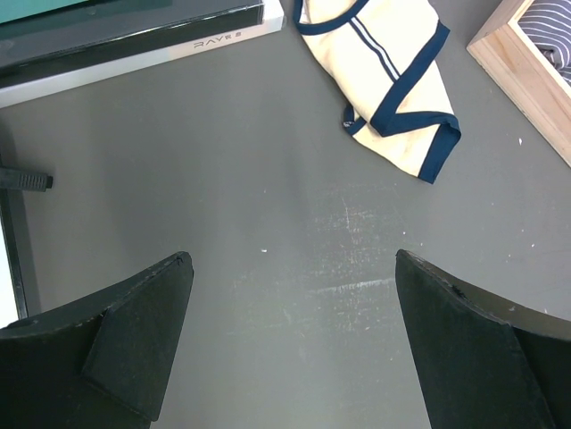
Sideways move to line up with the wooden box at pixel (502, 48), please.

18.3 centimeters to the right

Report the distance the wooden box at pixel (502, 48) lies ahead of the fingertips along the gripper's heading.

22.6 centimeters

